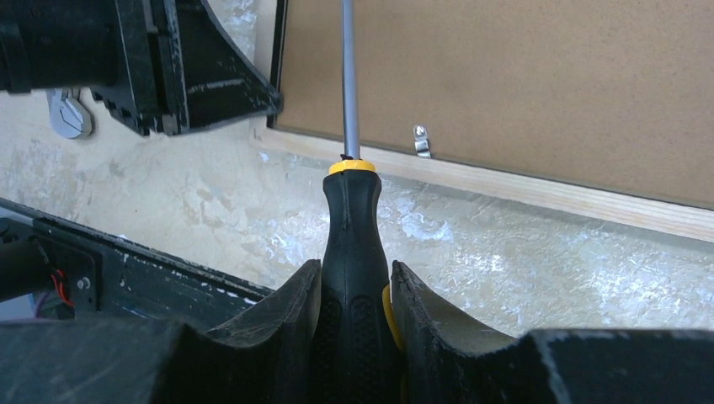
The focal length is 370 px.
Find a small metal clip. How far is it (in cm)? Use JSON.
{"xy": [420, 130], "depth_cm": 22.4}
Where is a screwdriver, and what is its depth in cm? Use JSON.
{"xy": [355, 357], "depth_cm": 9.7}
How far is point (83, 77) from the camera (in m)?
0.16
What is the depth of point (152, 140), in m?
0.33
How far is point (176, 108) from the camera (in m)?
0.19
